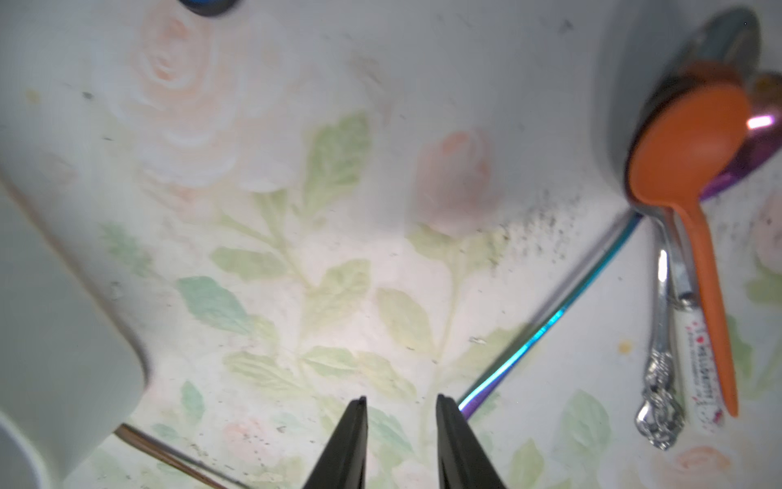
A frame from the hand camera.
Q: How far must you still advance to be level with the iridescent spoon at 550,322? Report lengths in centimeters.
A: 5.8
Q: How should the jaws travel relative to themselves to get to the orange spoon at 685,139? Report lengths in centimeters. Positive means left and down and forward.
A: (-10.8, -7.7, 4.6)
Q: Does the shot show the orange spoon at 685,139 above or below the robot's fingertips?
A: above
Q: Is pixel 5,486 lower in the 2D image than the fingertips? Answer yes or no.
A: yes
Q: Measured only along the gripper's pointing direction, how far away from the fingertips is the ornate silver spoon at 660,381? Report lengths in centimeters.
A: 4.7
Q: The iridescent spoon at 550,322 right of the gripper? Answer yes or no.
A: yes
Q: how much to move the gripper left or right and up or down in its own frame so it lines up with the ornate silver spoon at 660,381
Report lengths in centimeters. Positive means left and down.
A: (-15.3, 4.5)
